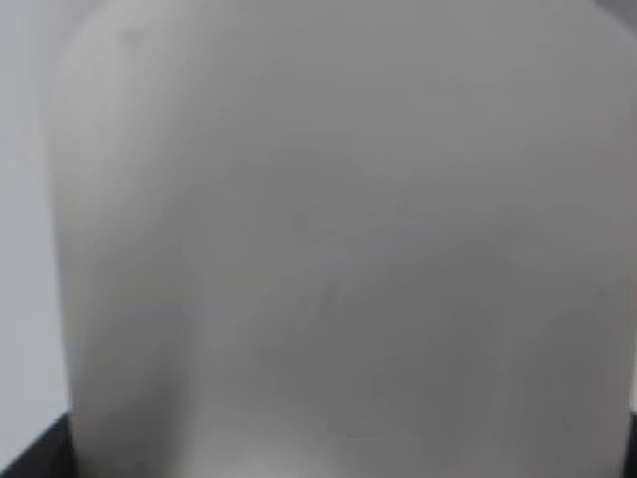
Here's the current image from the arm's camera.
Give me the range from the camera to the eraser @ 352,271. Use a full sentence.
Seen from the camera, the eraser @ 352,271 lies at a depth of 9.4 cm.
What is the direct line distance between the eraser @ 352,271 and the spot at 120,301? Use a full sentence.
The direct distance between the eraser @ 352,271 and the spot at 120,301 works out to 2.4 cm.
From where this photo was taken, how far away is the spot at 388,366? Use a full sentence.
The spot at 388,366 appears at a camera distance of 9.6 cm.
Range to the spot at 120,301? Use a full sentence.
From where the picture was taken, the spot at 120,301 is about 9.6 cm away.
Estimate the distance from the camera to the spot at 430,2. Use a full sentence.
Seen from the camera, the spot at 430,2 lies at a depth of 8.8 cm.
